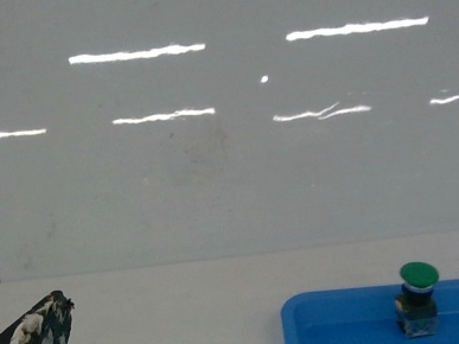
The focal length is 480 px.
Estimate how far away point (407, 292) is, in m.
0.486
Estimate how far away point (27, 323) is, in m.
0.085
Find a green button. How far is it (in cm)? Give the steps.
Location: (419, 274)
Endpoints: (401, 275), (438, 275)
Apparent size = 438 - 401 = 37 px
Real size ≈ 3.5 cm
Distance = focal length × real size / apparent size = 480 × 3.5 / 37 = 45.4 cm
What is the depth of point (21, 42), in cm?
66.8
